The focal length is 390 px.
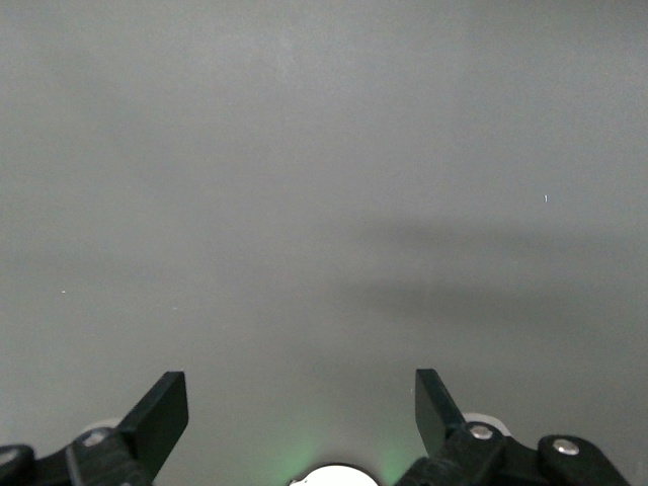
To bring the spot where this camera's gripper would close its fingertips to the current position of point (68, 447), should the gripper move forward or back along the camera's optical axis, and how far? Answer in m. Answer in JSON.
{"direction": "back", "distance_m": 0.062}

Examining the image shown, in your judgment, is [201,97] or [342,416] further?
[342,416]

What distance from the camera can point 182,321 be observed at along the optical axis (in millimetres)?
611

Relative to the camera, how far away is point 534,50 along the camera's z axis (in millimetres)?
444

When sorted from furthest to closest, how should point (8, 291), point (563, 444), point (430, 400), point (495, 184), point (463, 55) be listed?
point (8, 291)
point (495, 184)
point (463, 55)
point (430, 400)
point (563, 444)

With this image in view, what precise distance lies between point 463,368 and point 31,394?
743mm

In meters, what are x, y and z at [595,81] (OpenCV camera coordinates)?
(0.308, -0.190, 0.446)

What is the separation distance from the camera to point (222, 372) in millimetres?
631

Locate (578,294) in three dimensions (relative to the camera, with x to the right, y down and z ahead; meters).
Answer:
(0.338, 0.063, 0.523)

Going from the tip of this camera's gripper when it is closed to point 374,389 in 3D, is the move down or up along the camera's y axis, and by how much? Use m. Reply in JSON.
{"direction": "down", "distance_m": 0.157}

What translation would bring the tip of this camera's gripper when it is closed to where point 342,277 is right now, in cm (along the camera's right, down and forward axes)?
(3.2, -1.9, 39.2)

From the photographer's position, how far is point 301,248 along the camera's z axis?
55.1cm

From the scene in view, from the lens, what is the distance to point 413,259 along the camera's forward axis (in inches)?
21.11

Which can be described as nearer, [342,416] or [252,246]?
[252,246]

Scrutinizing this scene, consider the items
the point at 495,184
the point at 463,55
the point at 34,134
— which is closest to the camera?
the point at 463,55

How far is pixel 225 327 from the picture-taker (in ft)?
1.985

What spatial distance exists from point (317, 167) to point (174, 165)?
19.8 cm

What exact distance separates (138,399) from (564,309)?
27.04 inches

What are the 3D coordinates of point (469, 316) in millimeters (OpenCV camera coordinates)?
(200, 97, 551)

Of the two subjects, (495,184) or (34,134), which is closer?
(495,184)

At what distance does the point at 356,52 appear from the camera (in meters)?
0.467

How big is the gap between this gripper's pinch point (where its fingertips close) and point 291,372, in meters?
0.472

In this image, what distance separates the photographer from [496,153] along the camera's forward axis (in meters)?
0.482

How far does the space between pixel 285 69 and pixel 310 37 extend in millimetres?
47

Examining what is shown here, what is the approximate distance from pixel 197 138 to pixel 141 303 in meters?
0.276

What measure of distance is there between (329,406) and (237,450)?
0.638 feet

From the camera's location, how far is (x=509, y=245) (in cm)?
51.5
